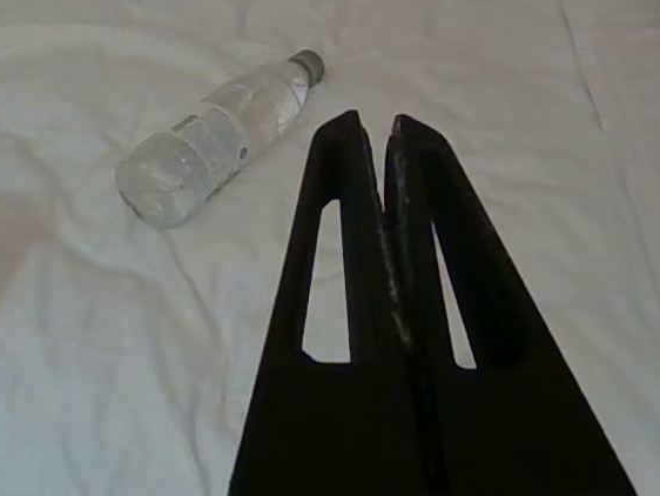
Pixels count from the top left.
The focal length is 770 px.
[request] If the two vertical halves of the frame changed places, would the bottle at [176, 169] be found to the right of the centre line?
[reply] yes
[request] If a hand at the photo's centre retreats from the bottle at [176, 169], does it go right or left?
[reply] right
